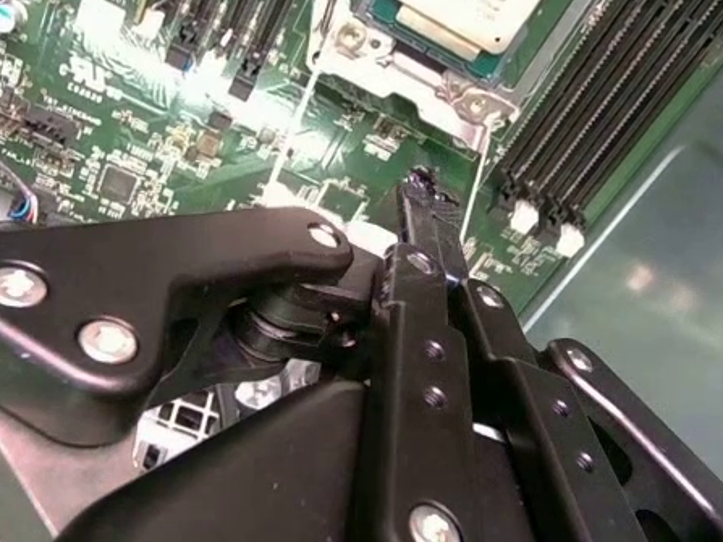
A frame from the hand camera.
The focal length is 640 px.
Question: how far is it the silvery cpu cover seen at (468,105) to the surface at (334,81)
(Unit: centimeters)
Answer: 4.5 cm.

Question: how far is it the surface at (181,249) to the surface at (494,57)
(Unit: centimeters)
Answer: 14.3 cm.

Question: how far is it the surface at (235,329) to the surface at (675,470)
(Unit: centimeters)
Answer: 7.5 cm.

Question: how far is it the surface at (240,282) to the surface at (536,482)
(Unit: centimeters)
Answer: 5.0 cm.

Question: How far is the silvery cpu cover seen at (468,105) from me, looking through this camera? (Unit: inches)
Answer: 8.2 in.

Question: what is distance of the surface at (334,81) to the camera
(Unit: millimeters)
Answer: 210 mm.

